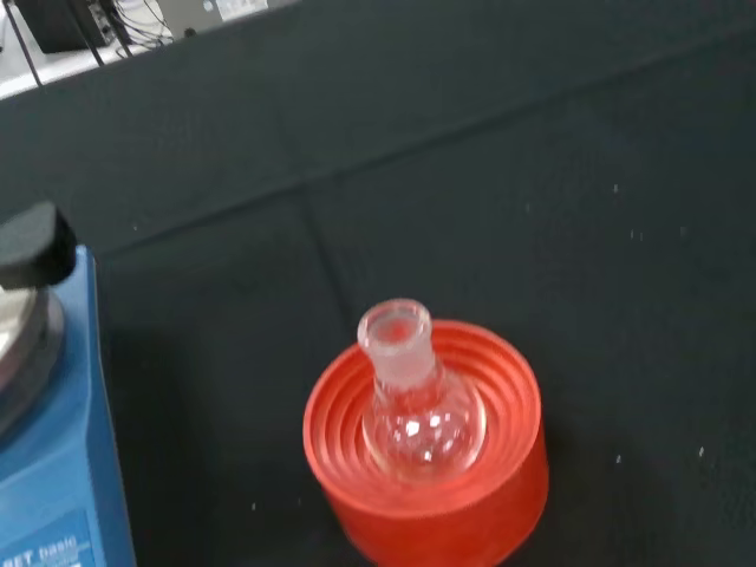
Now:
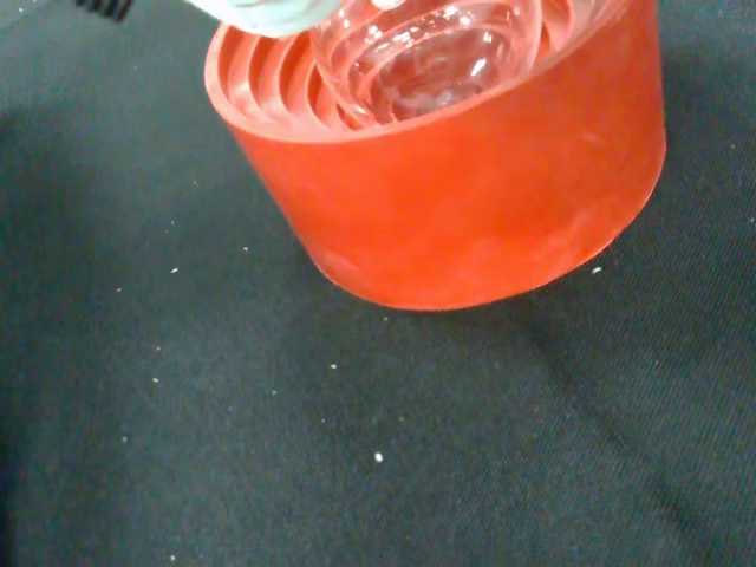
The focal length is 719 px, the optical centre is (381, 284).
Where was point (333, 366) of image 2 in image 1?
out of view
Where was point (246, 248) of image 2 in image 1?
[299, 501]
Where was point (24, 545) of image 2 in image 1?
out of view
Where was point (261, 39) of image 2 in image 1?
[333, 401]
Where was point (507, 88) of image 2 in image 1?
[457, 506]
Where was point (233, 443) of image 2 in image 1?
out of view
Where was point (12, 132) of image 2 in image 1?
[138, 351]
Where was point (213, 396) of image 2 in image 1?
out of view
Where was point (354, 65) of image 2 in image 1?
[383, 434]
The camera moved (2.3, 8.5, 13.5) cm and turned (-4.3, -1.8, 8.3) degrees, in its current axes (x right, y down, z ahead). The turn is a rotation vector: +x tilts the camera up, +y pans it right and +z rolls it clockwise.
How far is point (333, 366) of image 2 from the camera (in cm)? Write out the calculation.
In image 1: out of view, so can't triangulate
Estimated depth ≈ 15.7 cm
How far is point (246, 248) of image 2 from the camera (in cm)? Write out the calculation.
In image 1: (299, 501)
Lens distortion: small
Corrected for the turn = (299, 501) rotated by (4.3, 1.8, -8.3) degrees = (351, 451)
Shift in y = 451 - 248 = 203 px
Pixels from centre = 451 - 284 = 167 px
Depth = (focal length × move down - pixels from centre × move ahead) / shift = (719 × 8.5 - 167 × 13.5) / 203 = (6111.5 - 2254.5) / 203 = 3857 / 203 = 19.0 cm
